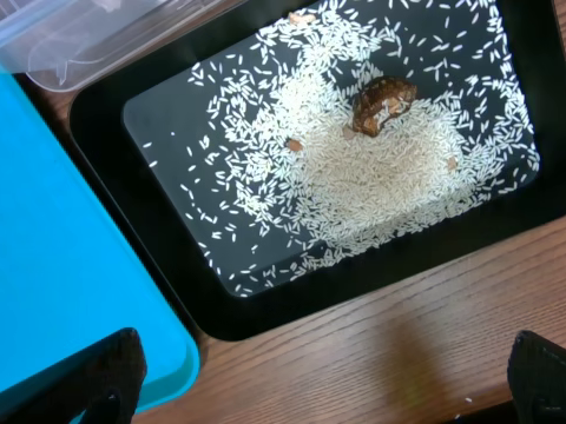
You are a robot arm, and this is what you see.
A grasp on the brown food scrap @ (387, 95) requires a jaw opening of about 3 cm.
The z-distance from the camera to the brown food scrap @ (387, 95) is 23 cm.
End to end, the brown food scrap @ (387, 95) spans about 4 cm.
